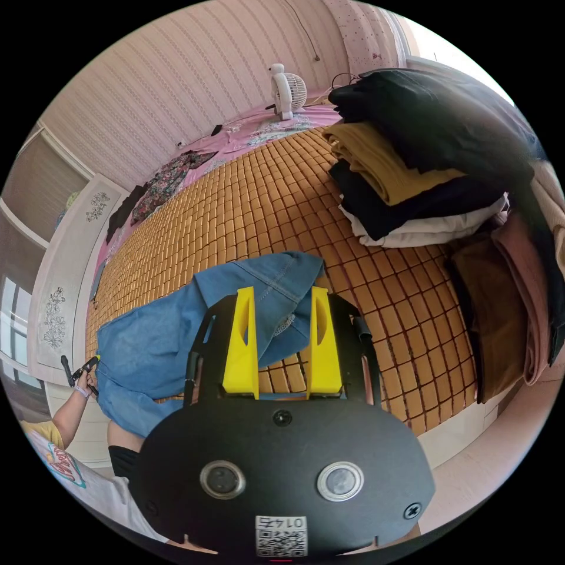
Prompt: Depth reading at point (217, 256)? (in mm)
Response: ~334 millimeters.

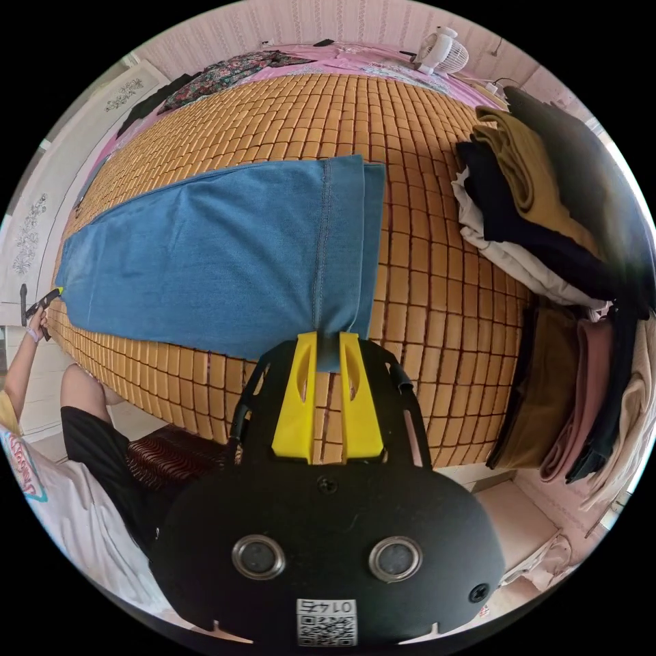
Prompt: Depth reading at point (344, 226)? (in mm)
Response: ~162 millimeters.

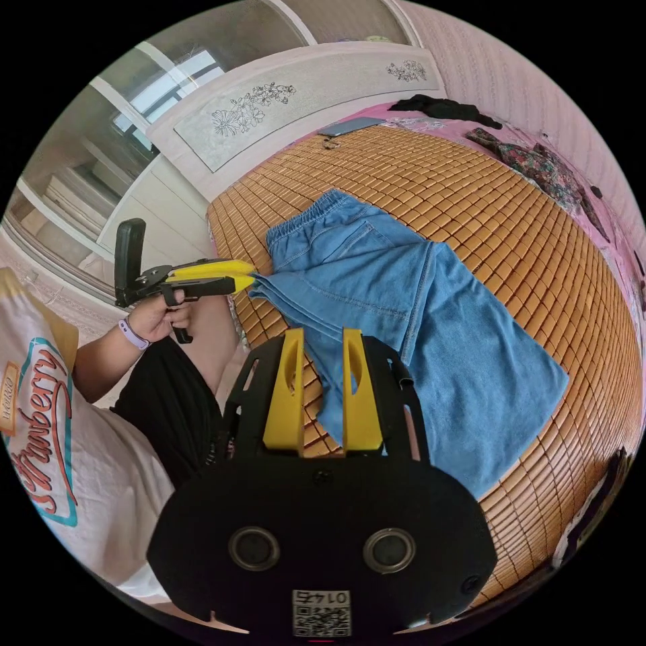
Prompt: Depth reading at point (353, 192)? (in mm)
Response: ~371 millimeters.

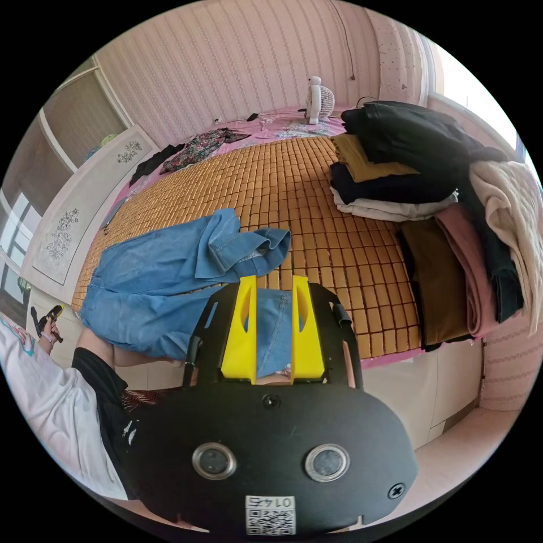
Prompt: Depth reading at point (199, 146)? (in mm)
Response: ~660 millimeters.

